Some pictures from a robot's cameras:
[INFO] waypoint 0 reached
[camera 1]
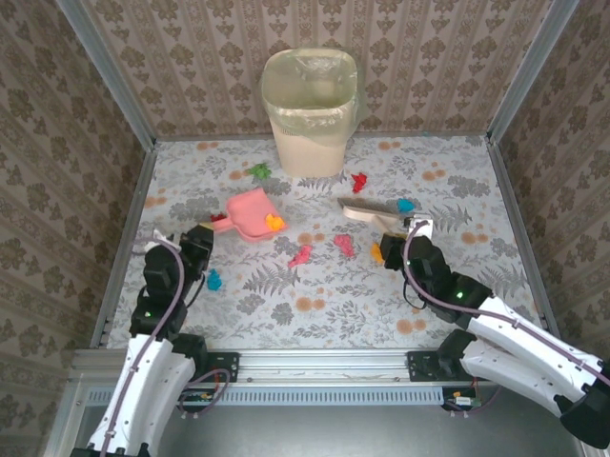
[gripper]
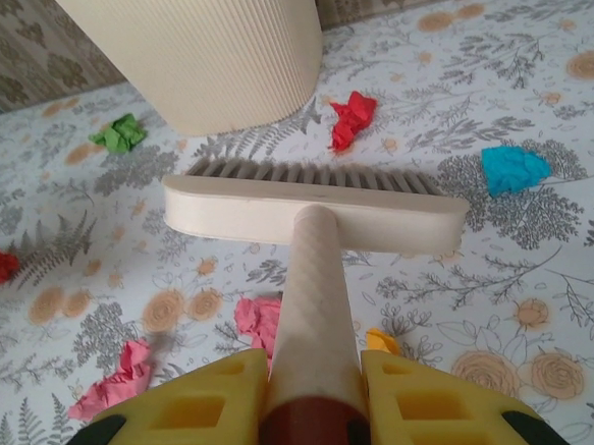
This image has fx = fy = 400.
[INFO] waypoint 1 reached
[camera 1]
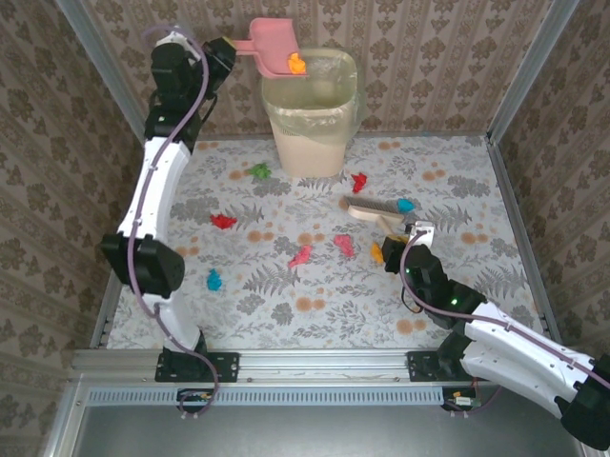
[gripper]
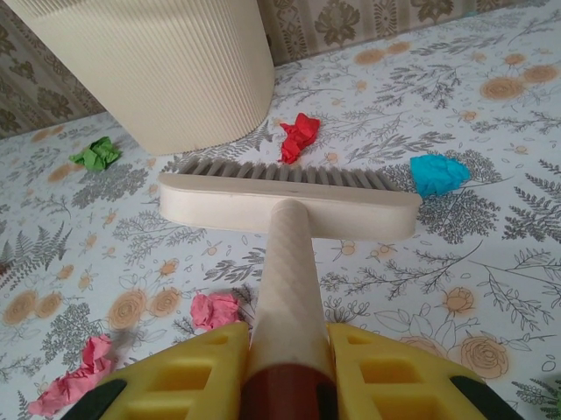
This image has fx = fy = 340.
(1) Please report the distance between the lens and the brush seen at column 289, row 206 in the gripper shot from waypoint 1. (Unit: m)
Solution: around 0.176 m
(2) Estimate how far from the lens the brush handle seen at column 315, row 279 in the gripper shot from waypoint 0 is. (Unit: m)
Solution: around 0.120 m
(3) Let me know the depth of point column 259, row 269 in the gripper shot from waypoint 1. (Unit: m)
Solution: around 0.311 m
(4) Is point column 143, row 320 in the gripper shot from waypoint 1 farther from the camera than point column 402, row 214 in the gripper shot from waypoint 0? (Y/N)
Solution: Y
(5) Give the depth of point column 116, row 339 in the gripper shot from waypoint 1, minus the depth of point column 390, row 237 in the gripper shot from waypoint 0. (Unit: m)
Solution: 0.120 m
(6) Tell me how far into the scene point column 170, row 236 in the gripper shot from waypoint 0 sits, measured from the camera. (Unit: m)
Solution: around 0.405 m
